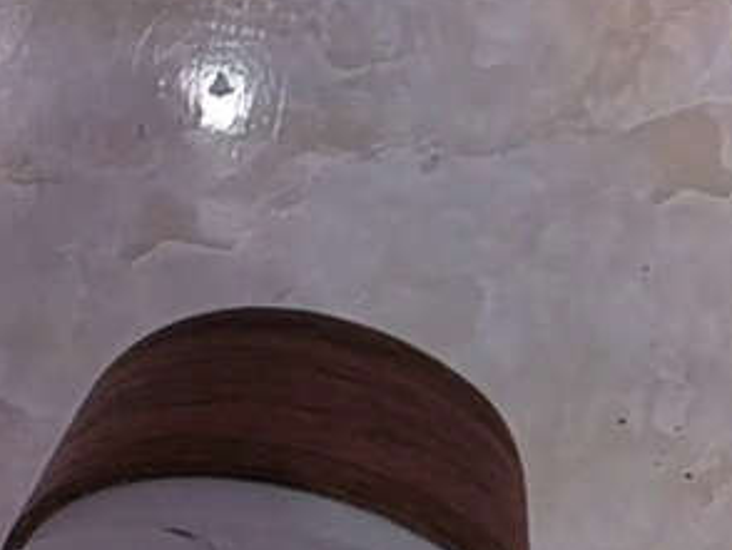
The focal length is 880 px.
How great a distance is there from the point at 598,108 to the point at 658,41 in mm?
29

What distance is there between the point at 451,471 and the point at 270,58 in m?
0.155

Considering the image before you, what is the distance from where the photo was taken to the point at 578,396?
0.252 m

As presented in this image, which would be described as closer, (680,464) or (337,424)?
(337,424)

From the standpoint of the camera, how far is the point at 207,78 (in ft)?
0.709

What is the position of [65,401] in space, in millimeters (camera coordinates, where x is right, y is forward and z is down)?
(-79, 220, 33)

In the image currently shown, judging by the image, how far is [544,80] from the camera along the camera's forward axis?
0.235 meters

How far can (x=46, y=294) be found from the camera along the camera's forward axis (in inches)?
8.49

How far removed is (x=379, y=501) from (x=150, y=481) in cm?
2.2

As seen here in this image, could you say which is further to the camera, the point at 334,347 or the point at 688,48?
the point at 688,48

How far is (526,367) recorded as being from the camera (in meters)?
0.247

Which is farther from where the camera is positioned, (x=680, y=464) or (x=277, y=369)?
(x=680, y=464)

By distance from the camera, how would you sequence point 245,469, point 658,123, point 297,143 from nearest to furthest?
point 245,469, point 297,143, point 658,123

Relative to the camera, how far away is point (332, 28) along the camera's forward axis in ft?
0.725

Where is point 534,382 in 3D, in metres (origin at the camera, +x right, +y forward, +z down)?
(0.048, 0.248, 0.031)

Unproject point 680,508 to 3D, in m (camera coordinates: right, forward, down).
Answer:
(0.101, 0.267, 0.077)

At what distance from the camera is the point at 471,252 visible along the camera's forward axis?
0.238 meters

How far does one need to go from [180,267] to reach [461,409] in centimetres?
13.9

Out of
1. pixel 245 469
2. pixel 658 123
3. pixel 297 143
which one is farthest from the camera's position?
pixel 658 123

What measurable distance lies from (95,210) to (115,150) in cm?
1.6

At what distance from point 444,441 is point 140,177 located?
0.486 ft

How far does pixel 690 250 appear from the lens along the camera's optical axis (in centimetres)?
25.3

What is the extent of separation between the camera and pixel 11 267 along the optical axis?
0.212 metres
